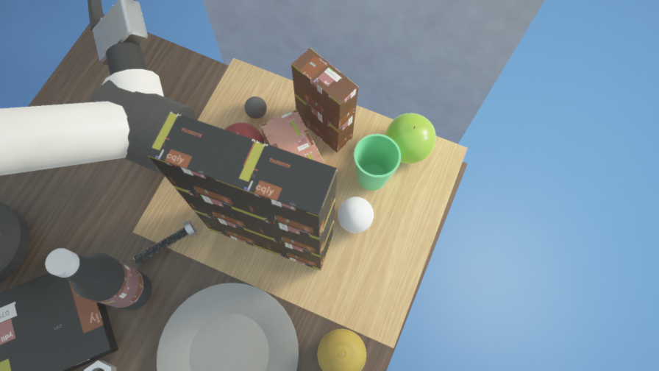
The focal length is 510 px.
Prompt: Can you tell how far the ball at pixel column 255, row 107 is from the camera? (Unit: m)
Response: About 0.851 m.

Prompt: Length of the straight line joining the ball at pixel column 255, row 107 and the bottle at pixel column 101, row 278? (Unit: m)
Response: About 0.367 m.

Prompt: Looking at this photo, what's the depth of point column 394, row 101? (Unit: m)
Response: About 1.362 m.

Prompt: how far away is the bottle at pixel column 101, row 278 from the camera in this shot
(Unit: m)
Response: About 0.629 m.

